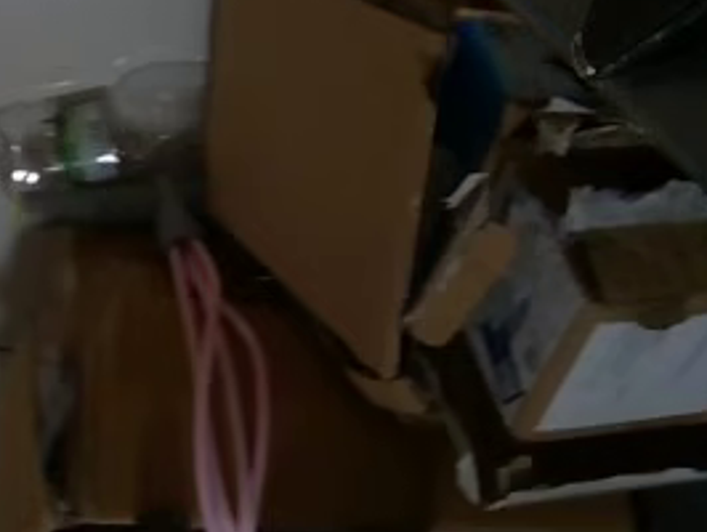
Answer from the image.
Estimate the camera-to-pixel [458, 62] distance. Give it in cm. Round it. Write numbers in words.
Fifty-three centimetres
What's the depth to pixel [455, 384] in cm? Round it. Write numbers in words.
Fifty-nine centimetres
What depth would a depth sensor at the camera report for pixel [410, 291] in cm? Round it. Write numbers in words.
Fifty-eight centimetres
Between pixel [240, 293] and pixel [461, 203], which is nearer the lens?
Pixel [461, 203]
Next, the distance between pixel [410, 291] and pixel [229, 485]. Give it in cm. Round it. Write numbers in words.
Fourteen centimetres
